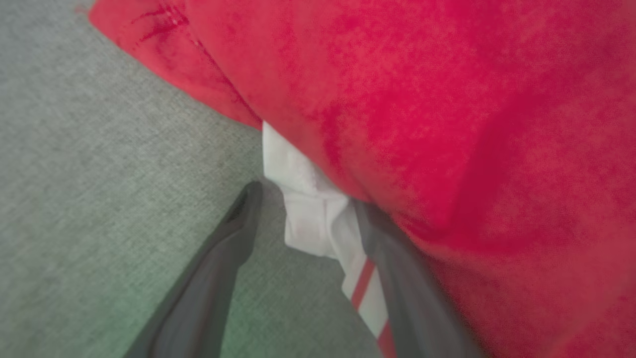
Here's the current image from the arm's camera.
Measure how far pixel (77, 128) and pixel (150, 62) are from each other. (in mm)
32 millimetres.
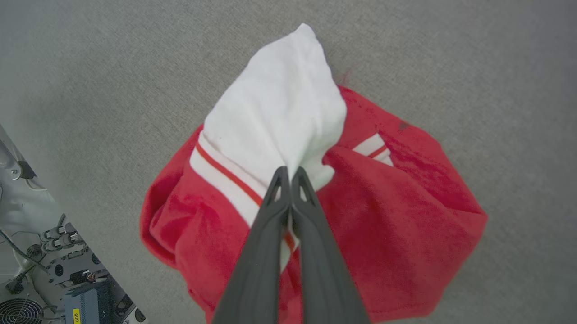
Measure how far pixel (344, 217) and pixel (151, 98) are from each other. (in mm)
193 millimetres.
